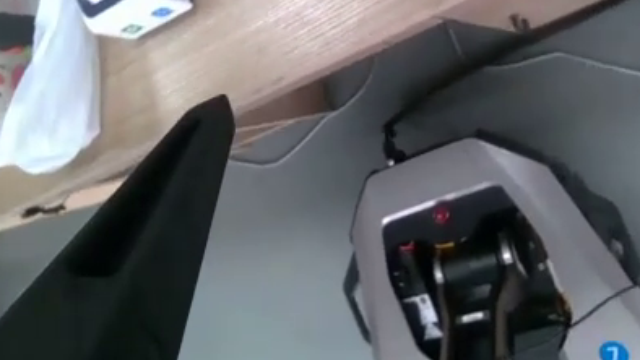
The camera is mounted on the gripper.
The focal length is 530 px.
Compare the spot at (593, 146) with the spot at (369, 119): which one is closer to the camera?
The spot at (593, 146).
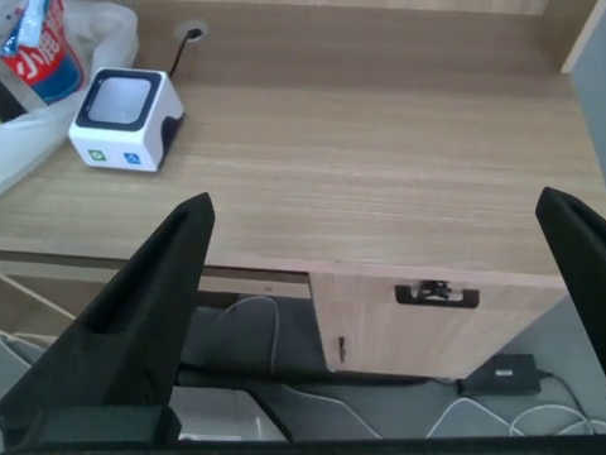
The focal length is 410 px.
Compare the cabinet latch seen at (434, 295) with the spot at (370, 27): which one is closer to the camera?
The cabinet latch seen at (434, 295).
